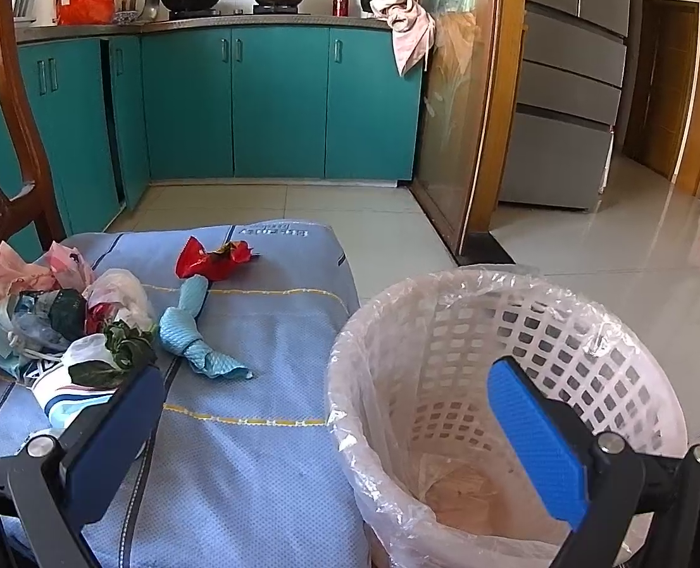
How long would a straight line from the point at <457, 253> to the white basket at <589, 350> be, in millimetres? 1028 millimetres
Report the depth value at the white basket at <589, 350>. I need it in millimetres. 317 millimetres
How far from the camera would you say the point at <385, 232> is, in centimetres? 144.9 centimetres
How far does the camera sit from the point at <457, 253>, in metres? 1.320 metres
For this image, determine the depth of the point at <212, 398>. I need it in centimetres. 27.2 centimetres
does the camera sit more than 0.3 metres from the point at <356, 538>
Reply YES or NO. NO
